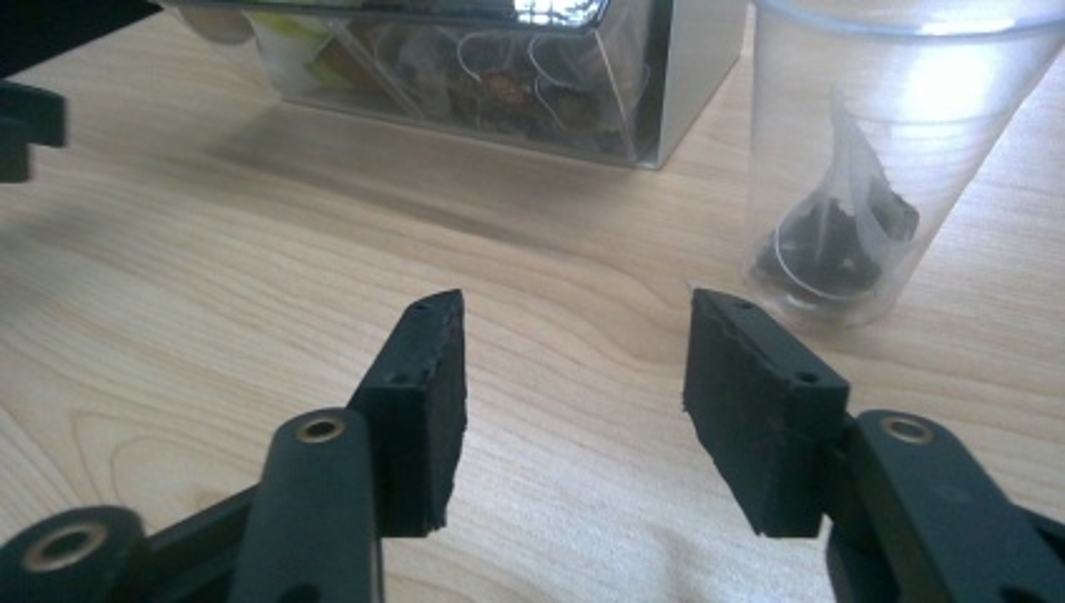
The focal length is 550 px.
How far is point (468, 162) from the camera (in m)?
0.271
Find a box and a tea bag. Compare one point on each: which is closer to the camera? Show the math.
Box: at (581, 79), depth ≈ 20.1 cm
Tea bag: at (840, 237), depth ≈ 14.7 cm
Compare the depths: 14.7 < 20.1
Closer to the camera: tea bag
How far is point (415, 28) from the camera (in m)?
0.221
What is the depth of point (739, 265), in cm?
19.6
